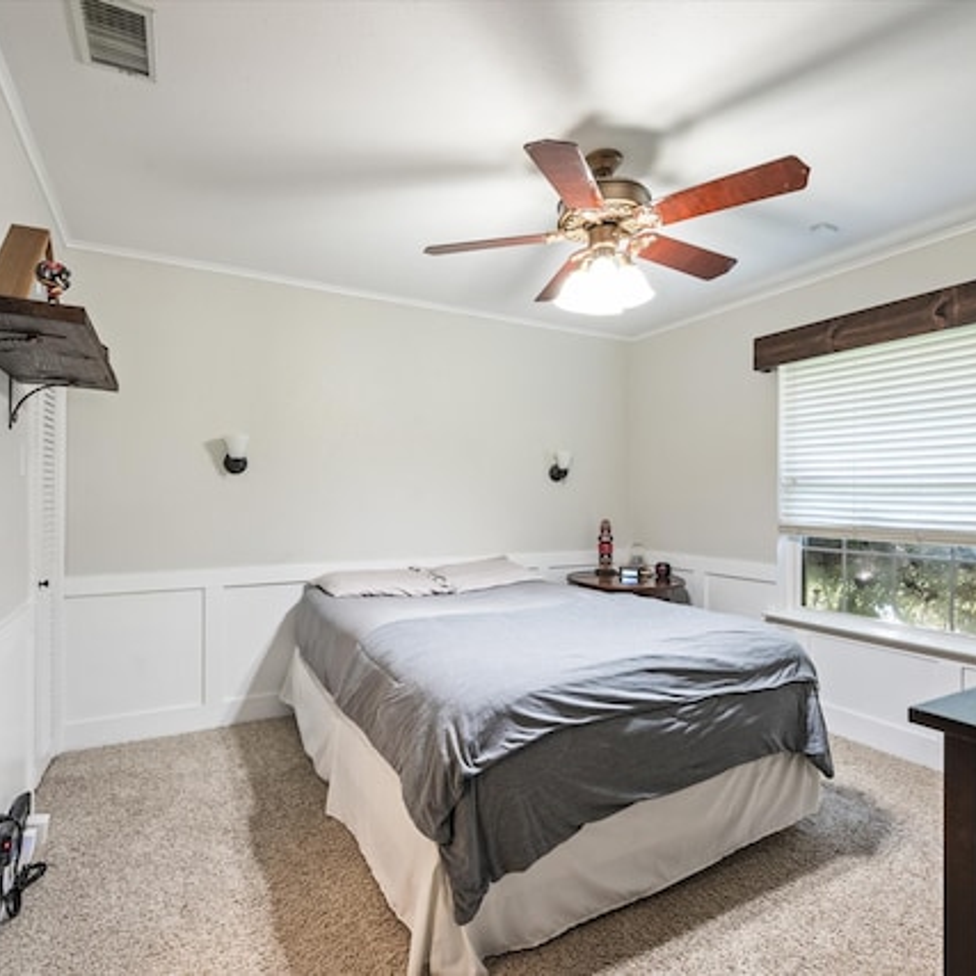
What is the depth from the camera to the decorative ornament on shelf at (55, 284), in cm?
162.1
